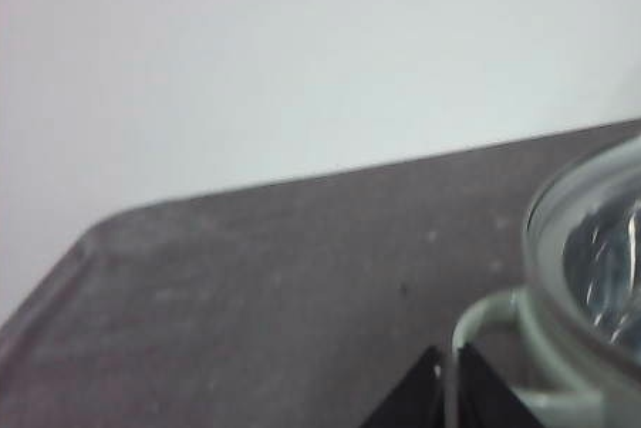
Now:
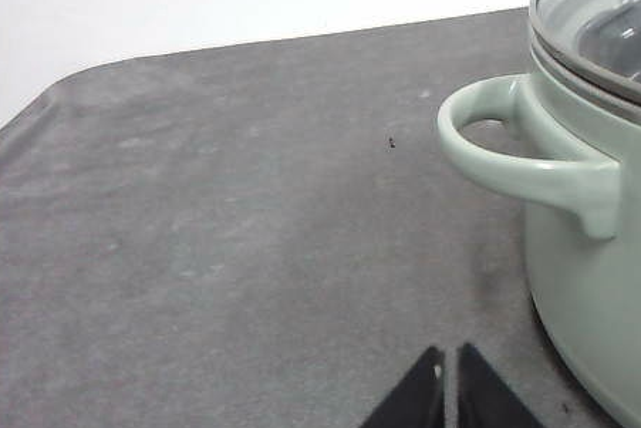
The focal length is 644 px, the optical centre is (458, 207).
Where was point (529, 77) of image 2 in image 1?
[526, 292]
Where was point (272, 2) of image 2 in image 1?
[289, 146]
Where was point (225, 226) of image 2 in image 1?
[257, 384]
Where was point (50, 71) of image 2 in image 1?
[83, 215]
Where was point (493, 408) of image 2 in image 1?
on the gripper
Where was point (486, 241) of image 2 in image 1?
hidden
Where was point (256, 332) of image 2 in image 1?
out of view
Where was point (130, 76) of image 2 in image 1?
[158, 219]
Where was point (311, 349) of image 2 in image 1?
out of view
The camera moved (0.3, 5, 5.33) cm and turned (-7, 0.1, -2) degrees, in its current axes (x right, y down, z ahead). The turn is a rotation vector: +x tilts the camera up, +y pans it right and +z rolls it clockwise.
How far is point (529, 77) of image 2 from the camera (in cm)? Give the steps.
In image 1: (526, 292)
Lens distortion: small
With the camera's turn undone = (526, 292) rotated by (7, -0.1, 2) degrees = (523, 215)
Disparity in y = 215 - 77 = 138 px
Pixels from centre = 215 - 207 = 8 px
Depth = (focal length * move down - pixels from centre * move ahead) / disparity = (644 * 5 - 8 * 5.33) / 138 = (3220 - 42.64) / 138 = 3177.36 / 138 = 23.0 cm
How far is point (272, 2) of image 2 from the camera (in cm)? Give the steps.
In image 1: (289, 146)
Lens distortion: small
With the camera's turn undone = (289, 146) rotated by (7, -0.1, 2) degrees = (288, 59)
Disparity in y = 59 - 2 = 57 px
Pixels from centre = 59 - 207 = -148 px
Depth = (focal length * move down - pixels from centre * move ahead) / disparity = (644 * 5 - (-148) * 5.33) / 57 = (3220 - (-788.84)) / 57 = 4008.84 / 57 = 70.3 cm
